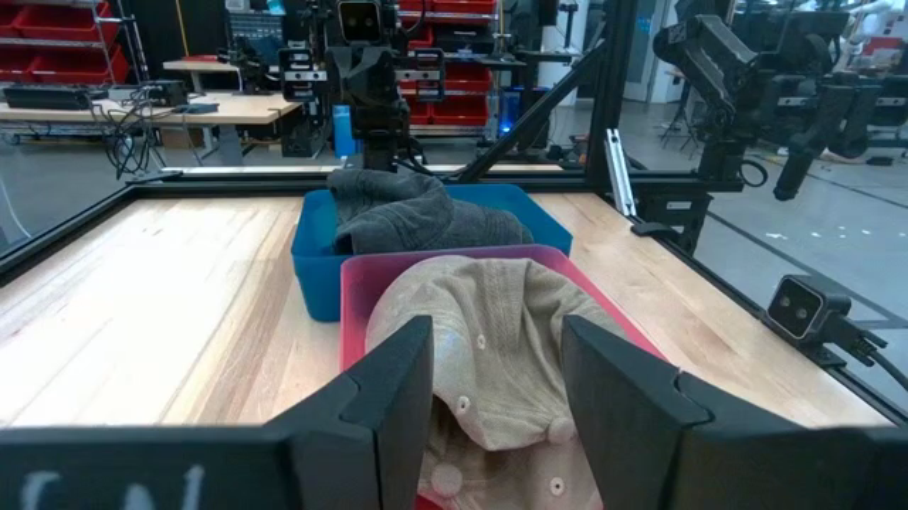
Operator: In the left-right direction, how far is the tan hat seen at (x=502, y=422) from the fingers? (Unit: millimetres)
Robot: Estimate: 11 millimetres to the right.
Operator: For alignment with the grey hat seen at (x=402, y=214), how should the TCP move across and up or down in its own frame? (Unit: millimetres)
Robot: The alignment correction needed for the grey hat seen at (x=402, y=214) in the tool frame is 61 millimetres to the left and 49 millimetres down.
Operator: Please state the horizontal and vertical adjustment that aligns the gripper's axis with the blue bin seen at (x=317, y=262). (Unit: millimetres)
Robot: The gripper should go 129 millimetres to the left and 79 millimetres down.
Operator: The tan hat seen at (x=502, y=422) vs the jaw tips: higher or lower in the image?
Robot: In the image, the tan hat seen at (x=502, y=422) appears lower than the jaw tips.
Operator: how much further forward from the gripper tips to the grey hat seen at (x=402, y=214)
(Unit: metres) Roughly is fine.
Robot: About 0.31 metres, forward only.
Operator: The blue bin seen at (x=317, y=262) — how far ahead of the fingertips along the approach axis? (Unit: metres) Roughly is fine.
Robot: 0.26 metres in the pointing direction.
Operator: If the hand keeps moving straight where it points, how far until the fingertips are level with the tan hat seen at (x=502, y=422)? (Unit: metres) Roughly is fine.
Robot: Approximately 0.08 metres.
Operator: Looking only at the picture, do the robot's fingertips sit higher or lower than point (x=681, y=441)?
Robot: The robot's fingertips are higher in the picture.
